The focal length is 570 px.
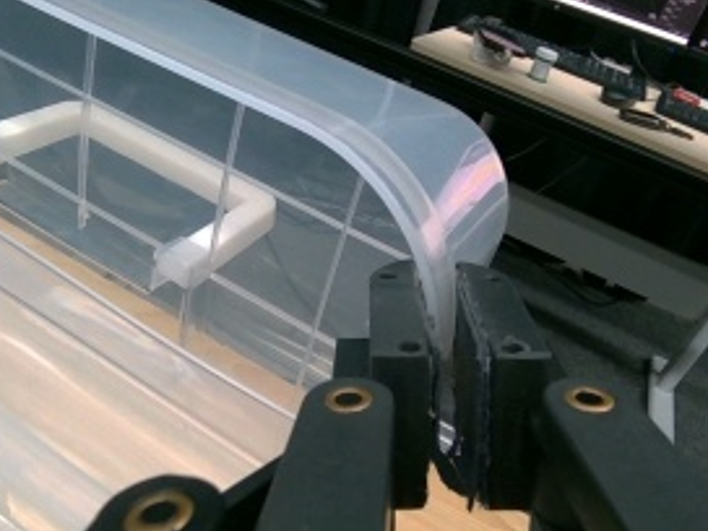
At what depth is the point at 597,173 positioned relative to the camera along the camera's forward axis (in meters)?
1.682

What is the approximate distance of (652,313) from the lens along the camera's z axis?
1.909 m

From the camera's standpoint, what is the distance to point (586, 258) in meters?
1.547

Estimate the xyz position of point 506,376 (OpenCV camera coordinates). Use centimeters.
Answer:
(2.1, 1.5, 7.7)

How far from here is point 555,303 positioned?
1.842m

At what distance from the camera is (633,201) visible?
5.523ft

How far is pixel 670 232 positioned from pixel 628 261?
0.315m

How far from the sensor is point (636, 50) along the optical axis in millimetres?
1323

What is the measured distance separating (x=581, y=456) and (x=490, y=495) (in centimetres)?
2.5

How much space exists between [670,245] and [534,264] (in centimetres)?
45.5

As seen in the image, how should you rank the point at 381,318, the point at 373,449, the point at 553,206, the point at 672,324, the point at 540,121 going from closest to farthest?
the point at 373,449 → the point at 381,318 → the point at 540,121 → the point at 553,206 → the point at 672,324

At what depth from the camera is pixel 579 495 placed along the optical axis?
0.197 feet

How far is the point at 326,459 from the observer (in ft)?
0.199

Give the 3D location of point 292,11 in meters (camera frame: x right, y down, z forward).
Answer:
(-0.113, -0.476, 1.069)

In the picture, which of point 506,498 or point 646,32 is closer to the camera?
point 506,498

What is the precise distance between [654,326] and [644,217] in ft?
1.350

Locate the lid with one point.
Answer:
(230, 100)

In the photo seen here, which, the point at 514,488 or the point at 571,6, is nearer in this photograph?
the point at 514,488
